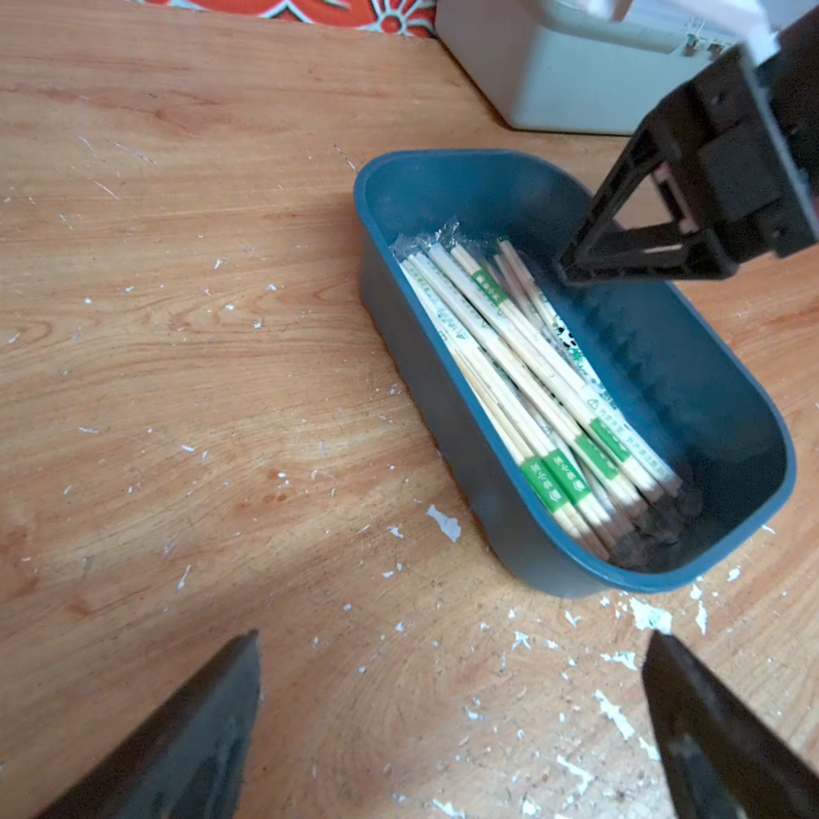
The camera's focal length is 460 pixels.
**Work out how far the gripper fingertips are from the blue storage box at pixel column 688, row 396. Answer in millimetres.**
234 mm.

